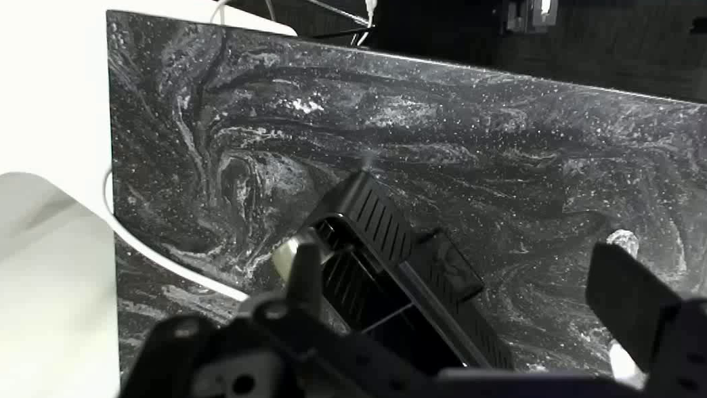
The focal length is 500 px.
Operator: quick check: the spot at pixel <242, 177> or the black basket at <387, 229> closer to cam? Return JSON.
Robot: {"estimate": "black basket at <387, 229>"}
Operator: quick check: the spot at pixel <376, 367> or the spot at pixel <425, 12> closer to cam? Return JSON.
Robot: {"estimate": "spot at pixel <376, 367>"}
Operator: quick check: the spot at pixel <582, 31> or the spot at pixel <661, 99> closer to cam? Return JSON.
Robot: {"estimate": "spot at pixel <661, 99>"}
Operator: Tell me the distance between the black basket at <387, 229> and the spot at pixel <582, 31>. Use cm. No need to be exact. Return JSON.
Robot: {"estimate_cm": 117}
Operator: Give me the depth of the spot at pixel <414, 16>. Use cm. No need to be exact. Return JSON.
Robot: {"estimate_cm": 139}
